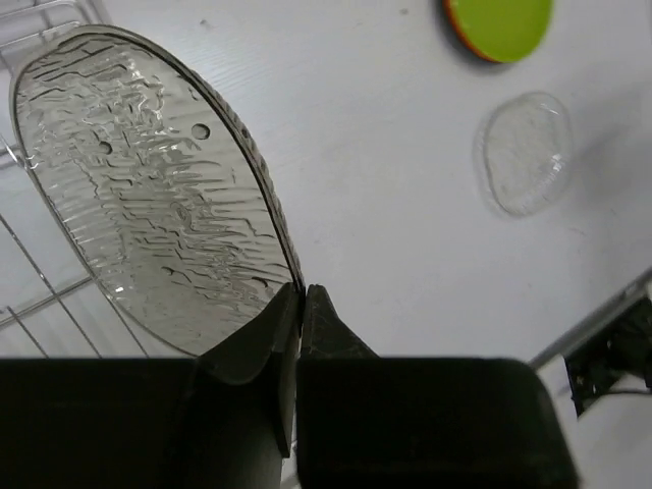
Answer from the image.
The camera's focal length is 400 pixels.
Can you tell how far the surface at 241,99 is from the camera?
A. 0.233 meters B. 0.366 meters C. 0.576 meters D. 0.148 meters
B

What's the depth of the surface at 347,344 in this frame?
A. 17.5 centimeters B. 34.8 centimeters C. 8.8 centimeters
C

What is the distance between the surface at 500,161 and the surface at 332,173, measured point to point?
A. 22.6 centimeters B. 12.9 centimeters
A

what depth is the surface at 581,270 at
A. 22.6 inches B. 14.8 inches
A

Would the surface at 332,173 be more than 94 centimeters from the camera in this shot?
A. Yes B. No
B

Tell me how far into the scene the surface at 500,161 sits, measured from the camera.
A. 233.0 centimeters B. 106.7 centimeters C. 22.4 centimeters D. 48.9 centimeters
D

